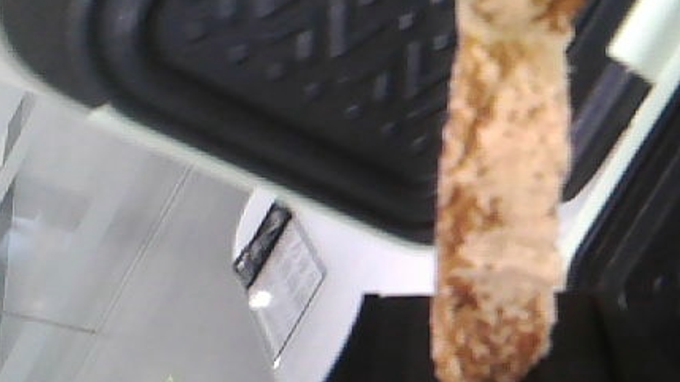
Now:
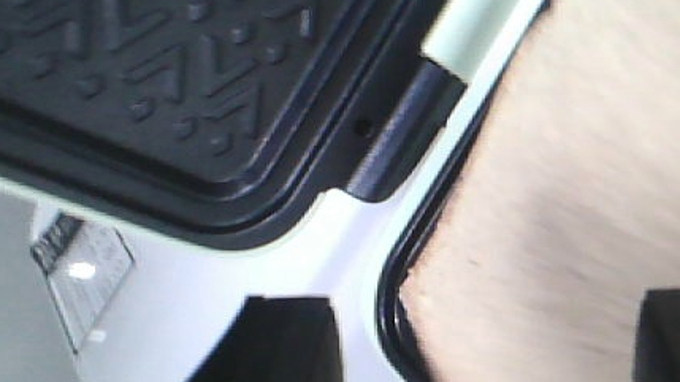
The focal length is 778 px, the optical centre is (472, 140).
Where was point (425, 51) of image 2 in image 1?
[611, 52]
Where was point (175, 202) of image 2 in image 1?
[385, 194]
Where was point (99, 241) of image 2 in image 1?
[292, 250]
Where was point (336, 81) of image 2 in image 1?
hidden
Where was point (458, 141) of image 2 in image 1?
[647, 142]
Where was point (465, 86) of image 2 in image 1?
[652, 88]
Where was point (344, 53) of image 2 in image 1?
hidden
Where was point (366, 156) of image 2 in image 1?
hidden
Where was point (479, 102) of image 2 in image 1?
[668, 103]
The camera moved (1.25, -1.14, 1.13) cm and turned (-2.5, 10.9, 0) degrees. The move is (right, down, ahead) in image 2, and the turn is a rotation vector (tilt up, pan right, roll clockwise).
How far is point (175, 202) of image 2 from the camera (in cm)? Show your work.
Match in image 1: (385, 194)
Lens distortion: small
Corrected for the turn = (385, 194) rotated by (2.5, -10.9, 0) degrees = (230, 161)
Parallax in x = 230 - 175 = 55 px
Pixels from centre = 230 - 472 = -242 px
Depth = (focal length * move right - pixels from centre * move ahead) / parallax = (778 * 1.25 - (-242) * 1.13) / 55 = (972.5 - (-273.46)) / 55 = 1245.96 / 55 = 22.7 cm
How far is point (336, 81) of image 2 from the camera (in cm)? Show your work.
Match in image 1: hidden, so can't triangulate
Depth ~ 24.2 cm
